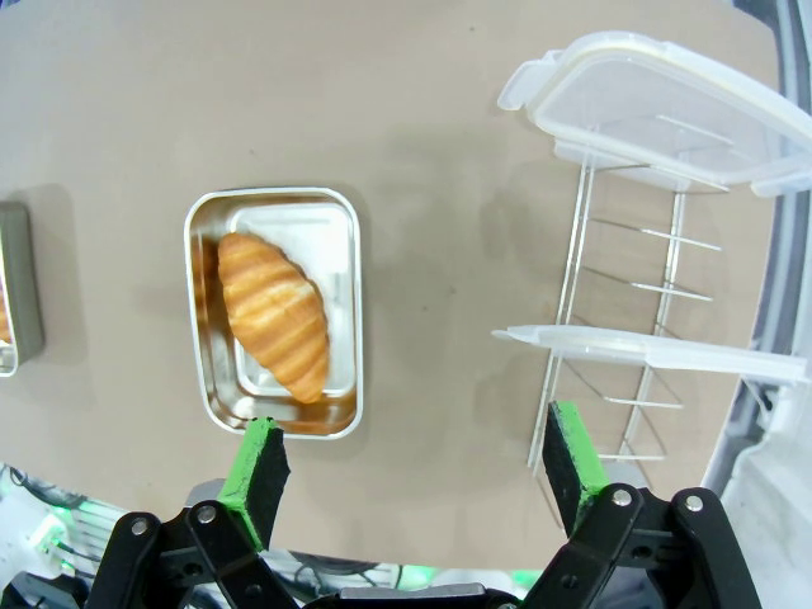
If this photo were printed on clear film and viewed from the front, would the lid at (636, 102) be on the left or right of the golden croissant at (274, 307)?
Answer: right
Suppose the lid stays put and the golden croissant is blown away from it. Would the golden croissant drift to the right in the photo?
Answer: no
Reading the picture upward from its lower edge, which comes last, the lid or the golden croissant?
Answer: the lid
